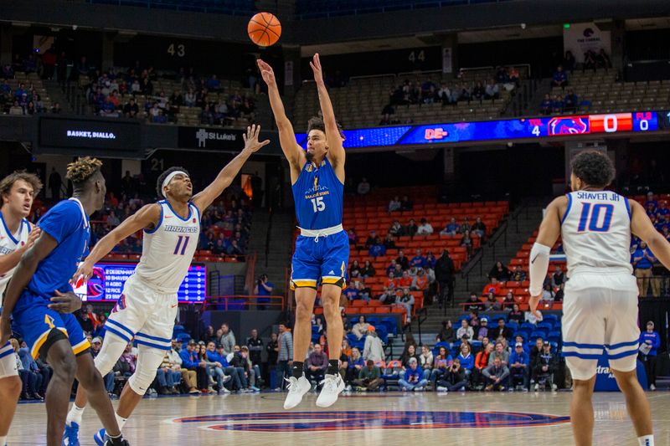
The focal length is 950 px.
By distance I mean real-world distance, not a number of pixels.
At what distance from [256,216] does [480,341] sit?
14.0m

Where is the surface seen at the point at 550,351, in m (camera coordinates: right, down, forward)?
(5.22, 3.12, 23.02)

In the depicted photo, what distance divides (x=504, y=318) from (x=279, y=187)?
14090 millimetres

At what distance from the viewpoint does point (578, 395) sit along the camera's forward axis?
6.91 m

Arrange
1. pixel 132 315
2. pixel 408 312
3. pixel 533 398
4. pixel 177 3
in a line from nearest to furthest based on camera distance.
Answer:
pixel 132 315, pixel 533 398, pixel 408 312, pixel 177 3

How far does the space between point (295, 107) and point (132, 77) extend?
6148 millimetres

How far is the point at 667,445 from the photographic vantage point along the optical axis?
9328 mm

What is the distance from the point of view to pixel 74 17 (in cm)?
3297

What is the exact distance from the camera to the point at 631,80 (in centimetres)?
3447

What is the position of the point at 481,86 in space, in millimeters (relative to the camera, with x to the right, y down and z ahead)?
(5196, -4826, 33594)

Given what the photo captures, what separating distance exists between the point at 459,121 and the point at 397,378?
10.9m

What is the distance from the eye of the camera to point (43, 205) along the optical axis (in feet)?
105

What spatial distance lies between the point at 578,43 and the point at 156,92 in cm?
1572

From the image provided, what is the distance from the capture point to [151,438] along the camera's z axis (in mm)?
10414

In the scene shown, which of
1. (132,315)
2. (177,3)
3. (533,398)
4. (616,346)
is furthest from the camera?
(177,3)

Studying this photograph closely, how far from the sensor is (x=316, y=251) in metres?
9.59

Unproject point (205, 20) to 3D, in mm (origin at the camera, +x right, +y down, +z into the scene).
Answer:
(-4749, -7438, 34875)

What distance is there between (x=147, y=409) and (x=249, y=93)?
2195 cm

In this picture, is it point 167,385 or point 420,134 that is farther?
point 420,134

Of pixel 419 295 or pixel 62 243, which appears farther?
pixel 419 295

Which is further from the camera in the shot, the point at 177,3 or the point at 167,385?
the point at 177,3

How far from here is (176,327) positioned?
25.8 m

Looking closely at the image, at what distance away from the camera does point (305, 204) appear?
9609 mm
